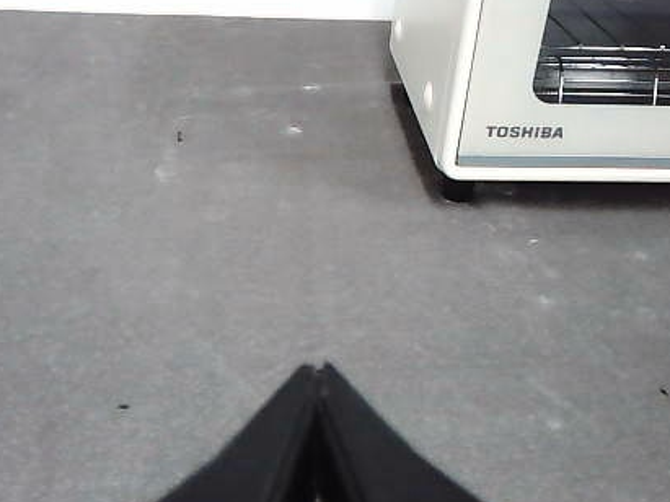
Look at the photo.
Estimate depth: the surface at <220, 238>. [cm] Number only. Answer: 38.5
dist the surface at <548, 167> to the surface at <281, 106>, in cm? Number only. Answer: 21.0
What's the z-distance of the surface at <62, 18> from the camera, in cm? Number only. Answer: 66.1
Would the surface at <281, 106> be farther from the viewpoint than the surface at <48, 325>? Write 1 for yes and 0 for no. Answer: 1
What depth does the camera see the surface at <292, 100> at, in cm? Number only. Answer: 54.3
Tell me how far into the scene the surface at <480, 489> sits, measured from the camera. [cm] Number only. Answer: 26.3
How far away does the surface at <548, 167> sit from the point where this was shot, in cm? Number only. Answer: 40.3
